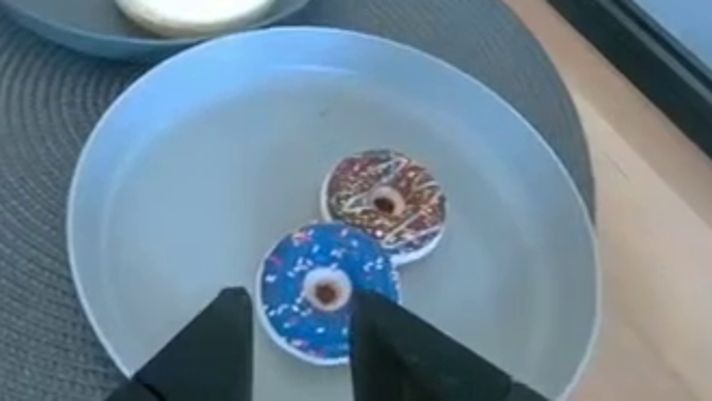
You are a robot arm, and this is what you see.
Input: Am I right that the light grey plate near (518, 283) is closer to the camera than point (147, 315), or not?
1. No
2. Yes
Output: 1
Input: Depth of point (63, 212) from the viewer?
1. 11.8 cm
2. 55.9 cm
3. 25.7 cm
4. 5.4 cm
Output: 3
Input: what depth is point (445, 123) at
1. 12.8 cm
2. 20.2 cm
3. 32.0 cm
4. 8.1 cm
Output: 3
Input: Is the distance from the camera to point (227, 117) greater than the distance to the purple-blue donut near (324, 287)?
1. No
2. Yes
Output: 2
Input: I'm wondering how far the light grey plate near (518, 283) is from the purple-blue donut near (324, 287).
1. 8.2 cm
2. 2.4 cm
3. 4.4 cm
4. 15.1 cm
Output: 1
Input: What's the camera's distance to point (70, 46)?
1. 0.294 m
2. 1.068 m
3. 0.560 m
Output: 1
